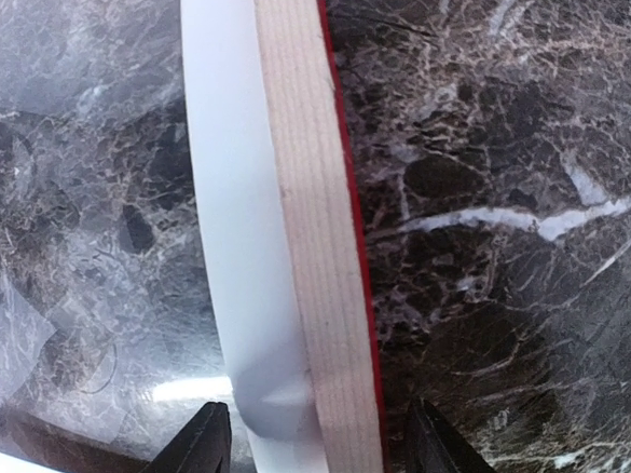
point (269, 405) vs point (27, 272) nearer = Point (269, 405).
distance camera to point (600, 93) = 8.1 cm.
front-most of point (155, 256), point (319, 378) = Point (319, 378).
lens-to-point (498, 300) distance = 9.5 cm.
sensor-to-point (552, 221) distance = 8.9 cm.
